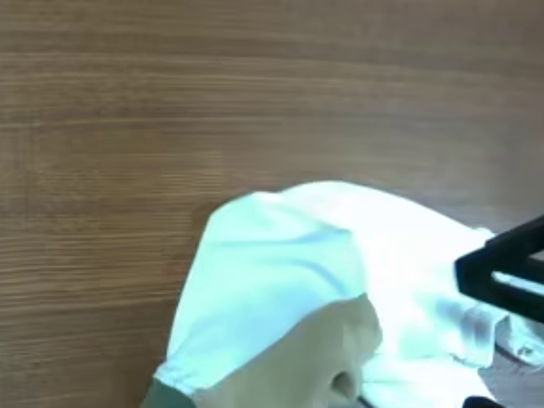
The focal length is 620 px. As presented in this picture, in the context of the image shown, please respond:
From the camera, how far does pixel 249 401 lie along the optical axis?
1.024 feet

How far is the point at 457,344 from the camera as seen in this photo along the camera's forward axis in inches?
15.61

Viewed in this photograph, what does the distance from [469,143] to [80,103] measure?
27.7 cm

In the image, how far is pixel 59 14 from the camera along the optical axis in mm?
358

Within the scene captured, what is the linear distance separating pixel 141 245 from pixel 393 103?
0.685ft

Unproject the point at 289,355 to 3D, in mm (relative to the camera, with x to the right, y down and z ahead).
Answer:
(7, 78, 322)

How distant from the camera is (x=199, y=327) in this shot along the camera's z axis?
336mm

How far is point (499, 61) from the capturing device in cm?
50.1

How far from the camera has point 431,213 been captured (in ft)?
1.37

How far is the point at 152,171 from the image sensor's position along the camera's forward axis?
0.36 meters

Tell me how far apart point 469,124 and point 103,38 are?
26.8 centimetres

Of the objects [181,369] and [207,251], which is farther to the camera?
[207,251]

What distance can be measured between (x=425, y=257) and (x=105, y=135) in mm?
211

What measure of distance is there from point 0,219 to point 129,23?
14.7cm

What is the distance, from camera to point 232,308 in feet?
1.11

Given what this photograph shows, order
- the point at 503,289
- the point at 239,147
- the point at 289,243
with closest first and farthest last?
the point at 503,289, the point at 289,243, the point at 239,147

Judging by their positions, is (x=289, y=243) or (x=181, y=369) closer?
(x=181, y=369)

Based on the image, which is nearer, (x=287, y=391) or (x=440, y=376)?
(x=287, y=391)

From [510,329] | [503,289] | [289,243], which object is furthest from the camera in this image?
[510,329]

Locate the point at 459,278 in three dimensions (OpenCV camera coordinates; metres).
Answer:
(0.077, 0.031, 0.276)

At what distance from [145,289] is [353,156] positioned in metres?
0.17

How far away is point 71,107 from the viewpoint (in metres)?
0.35

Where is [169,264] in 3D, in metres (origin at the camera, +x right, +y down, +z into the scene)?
(-0.060, 0.035, 0.352)
